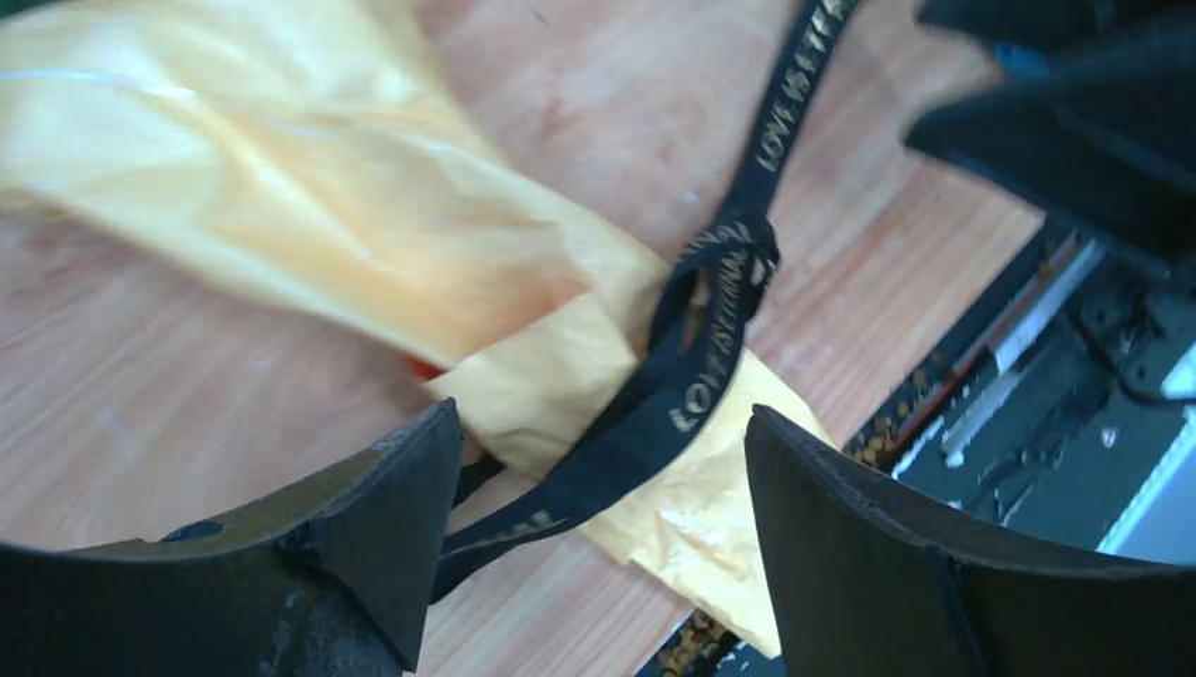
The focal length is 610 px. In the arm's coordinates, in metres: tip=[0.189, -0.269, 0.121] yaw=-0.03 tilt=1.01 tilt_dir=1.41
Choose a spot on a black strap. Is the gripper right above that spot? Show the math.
Black strap: at (649, 422)
Where the gripper would land: (571, 413)
Offset right in the image ≈ 0.024 m
Offset up in the image ≈ -0.002 m
Image right, in the arm's axes = (cos(yaw), sin(yaw)) = (cos(-0.03), sin(-0.03)) = (1.000, -0.030)
Image up, in the arm's axes = (-sin(yaw), cos(yaw)) = (0.030, 1.000)
Move = offset right · image right + offset up · image up = 0.024 · (1.000, -0.030) + (-0.002) · (0.030, 1.000) = (0.024, -0.003) m
New position = tip + move = (0.189, -0.269) + (0.024, -0.003) = (0.213, -0.272) m
Distance to move = √(0.024² + (-0.003)²) = 0.024 m
Lined up (within 0.02 m)? 0.024 ≥ 0.02, so no
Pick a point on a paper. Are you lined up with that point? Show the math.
Paper: at (243, 130)
Where the gripper would land: (571, 413)
Offset right in the image ≈ -0.097 m
Offset up in the image ≈ 0.078 m
Image right, in the arm's axes = (cos(yaw), sin(yaw)) = (cos(-0.03), sin(-0.03)) = (1.000, -0.030)
Image up, in the arm's axes = (-sin(yaw), cos(yaw)) = (0.030, 1.000)
Move = offset right · image right + offset up · image up = -0.097 · (1.000, -0.030) + 0.078 · (0.030, 1.000) = (-0.095, 0.081) m
New position = tip + move = (0.189, -0.269) + (-0.095, 0.081) = (0.094, -0.188) m
Distance to move = √((-0.095)² + 0.081²) = 0.125 m
Lined up (within 0.02 m)? 0.125 ≥ 0.02, so no
